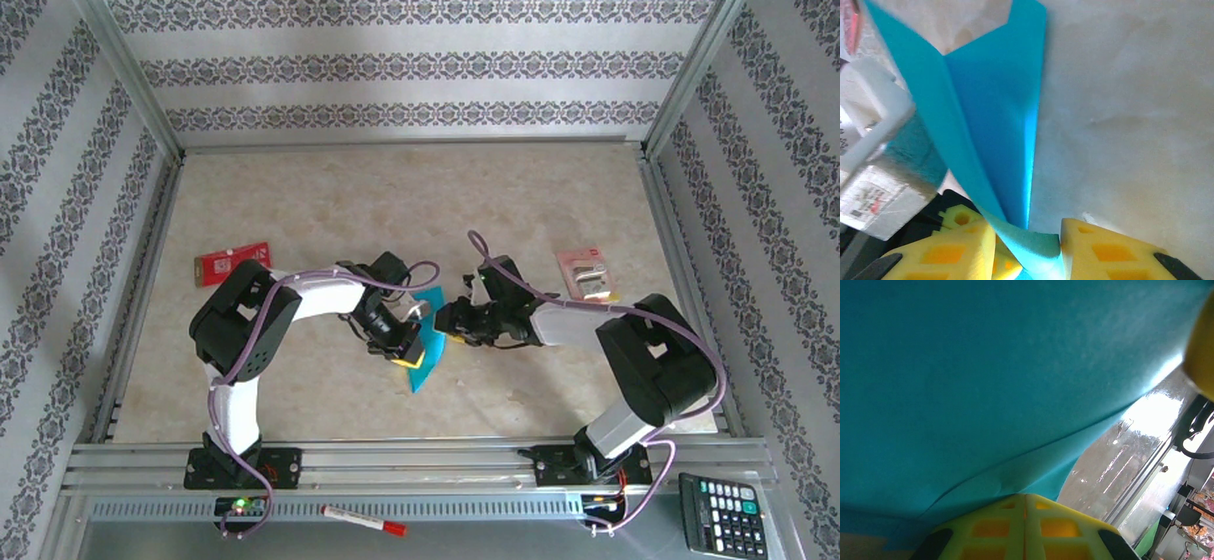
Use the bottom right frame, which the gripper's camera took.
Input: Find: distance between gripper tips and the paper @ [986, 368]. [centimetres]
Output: Approximately 6.1 centimetres.
